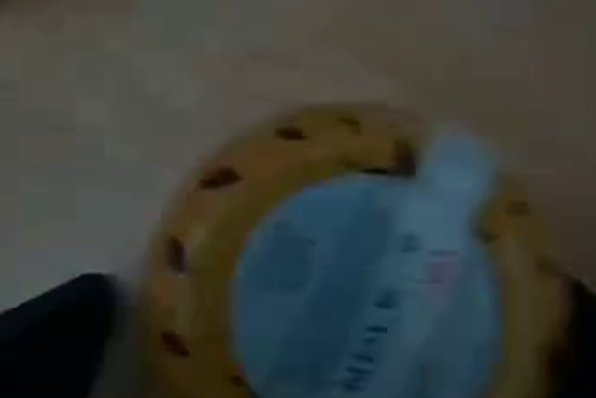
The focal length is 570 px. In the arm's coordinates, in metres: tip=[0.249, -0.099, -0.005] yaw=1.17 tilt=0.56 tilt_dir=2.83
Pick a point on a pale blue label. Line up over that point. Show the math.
Pale blue label: pixel (361, 315)
Where the gripper would land: (302, 300)
Offset right in the image ~ 0.007 m
Offset up in the image ~ -0.003 m
Image right, in the arm's axes = (cos(yaw), sin(yaw)) = (cos(1.17), sin(1.17)) = (0.390, 0.921)
Image up, in the arm's axes = (-sin(yaw), cos(yaw)) = (-0.921, 0.390)
Move = offset right * image right + offset up * image up = 0.007 * (0.390, 0.921) + (-0.003) * (-0.921, 0.390) = (0.005, 0.005) m
New position = tip + move = (0.249, -0.099) + (0.005, 0.005) = (0.254, -0.094) m
Distance to move = sqrt(0.005**2 + 0.005**2) = 0.007 m
Lined up before moving (within 0.02 m)? 0.007 < 0.02, so yes
